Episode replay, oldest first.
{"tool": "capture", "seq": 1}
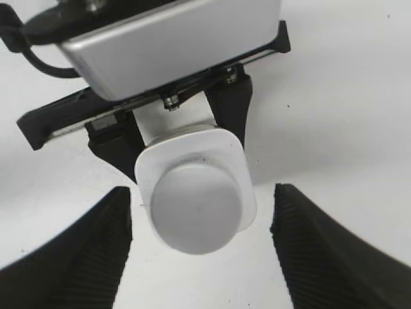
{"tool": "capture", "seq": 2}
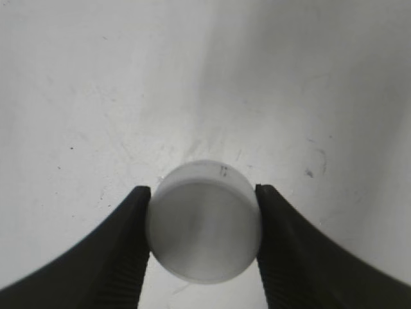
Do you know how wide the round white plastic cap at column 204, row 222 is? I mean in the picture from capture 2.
In reality, the round white plastic cap at column 204, row 222 is 0.038 m wide.
